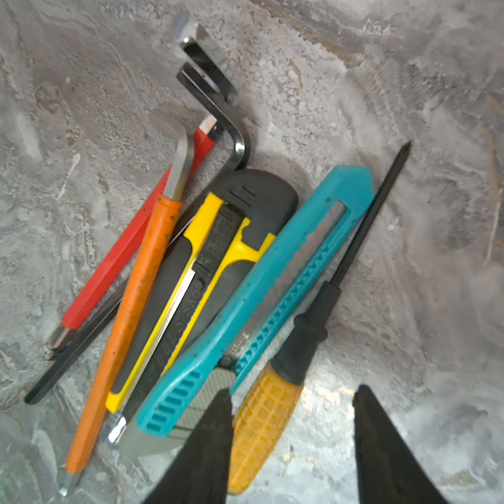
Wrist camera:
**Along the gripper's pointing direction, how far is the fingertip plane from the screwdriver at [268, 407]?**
1.8 cm.

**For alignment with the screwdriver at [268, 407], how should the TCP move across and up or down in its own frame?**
0.7 cm left and 2.7 cm down.

